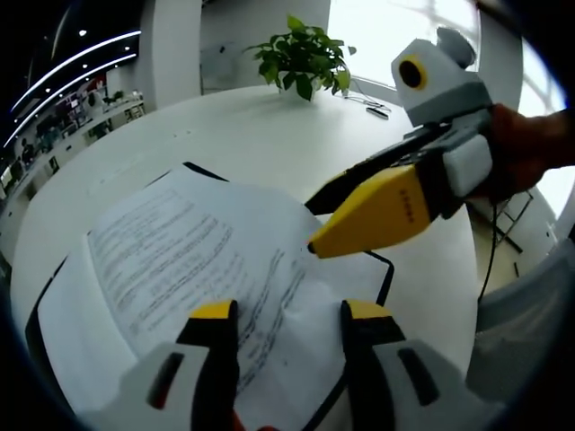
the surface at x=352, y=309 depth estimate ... 4in
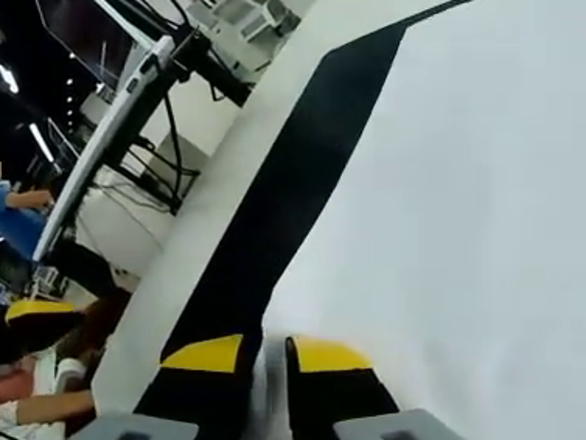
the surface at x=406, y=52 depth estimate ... 8in
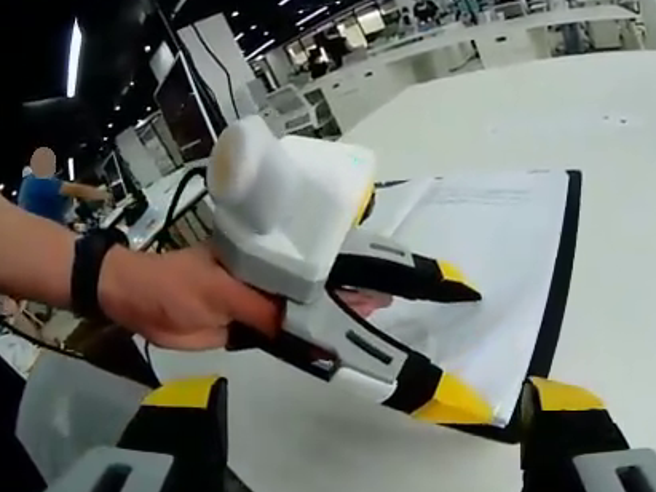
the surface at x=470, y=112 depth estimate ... 25in
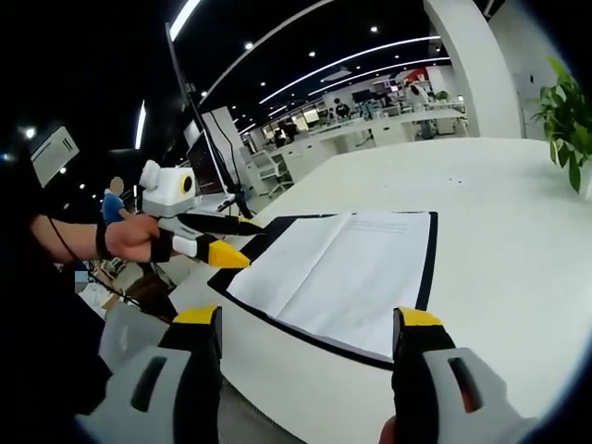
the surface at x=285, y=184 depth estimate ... 136in
